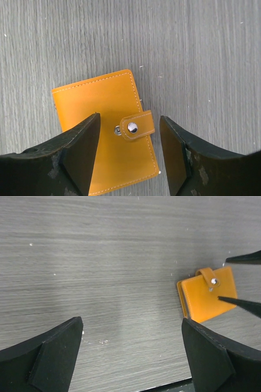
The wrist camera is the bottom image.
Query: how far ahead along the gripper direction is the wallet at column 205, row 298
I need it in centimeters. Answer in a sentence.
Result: Looking down the gripper's axis, the fingertips are behind the wallet at column 205, row 298 by 11.5 cm.
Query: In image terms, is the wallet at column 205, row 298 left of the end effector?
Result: No.
